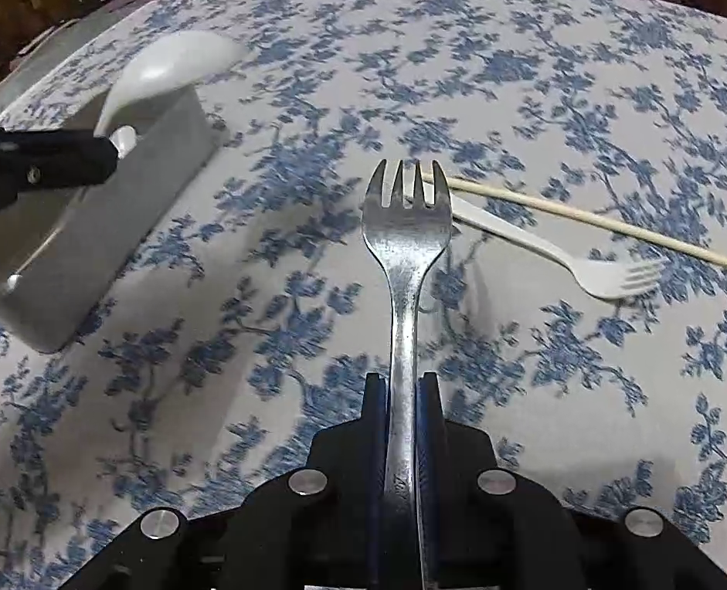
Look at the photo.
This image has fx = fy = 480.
Query: Work out whether pixel (96, 14) or pixel (723, 245) is the more distant one. Use a full sentence.
Result: As for pixel (96, 14) and pixel (723, 245), the farther away is pixel (96, 14).
Query: Can you tell me whether pixel (159, 395) or pixel (691, 532) is closer to the camera? Use a full sentence.
Result: Of pixel (159, 395) and pixel (691, 532), nearest the camera position is pixel (691, 532).
Query: Not the pixel distance, the real one: how far is pixel (159, 395) from pixel (723, 245)? Use a full sentence.
Result: The 3D distance between pixel (159, 395) and pixel (723, 245) comes to 31.0 cm.
Query: Tell me the distance between the camera and pixel (147, 113). Use a full sentence.
Result: From the viewpoint of this photo, pixel (147, 113) is 34.3 cm away.
Query: Any idea how far pixel (96, 14) is from pixel (147, 113)? Use a full sentence.
Result: From pixel (96, 14) to pixel (147, 113) it is 151.7 cm.
Query: Checking: how far is pixel (204, 546) from pixel (250, 395)? Use a full sentence.
Result: The distance from pixel (204, 546) to pixel (250, 395) is 13.9 cm.
